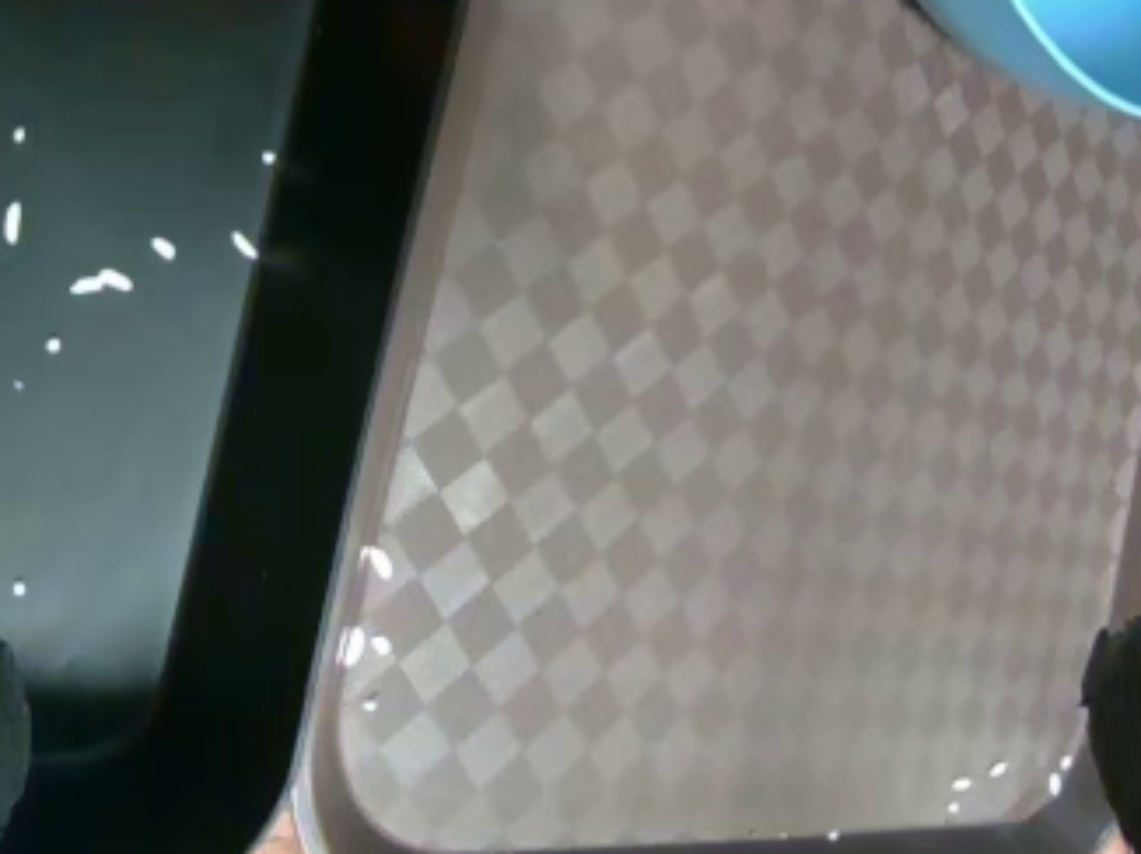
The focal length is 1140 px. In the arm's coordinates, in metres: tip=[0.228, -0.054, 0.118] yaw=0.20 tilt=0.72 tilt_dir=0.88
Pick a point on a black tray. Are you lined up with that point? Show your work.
Black tray: pixel (64, 488)
Going straight down, the gripper lands at: (143, 455)
Offset right in the image: about -0.012 m
Offset up in the image: about -0.005 m
Image right, in the arm's axes = (cos(yaw), sin(yaw)) = (cos(0.20), sin(0.20)) = (0.980, 0.199)
Image up, in the arm's axes = (-sin(yaw), cos(yaw)) = (-0.199, 0.980)
Move = offset right * image right + offset up * image up = -0.012 * (0.980, 0.199) + (-0.005) * (-0.199, 0.980) = (-0.011, -0.007) m
Target = tip + move = (0.228, -0.054) + (-0.011, -0.007) = (0.217, -0.061) m
Length of the move = sqrt((-0.011)^2 + (-0.007)^2) = 0.013 m
Lined up (within 0.02 m)? 0.013 < 0.02, so yes
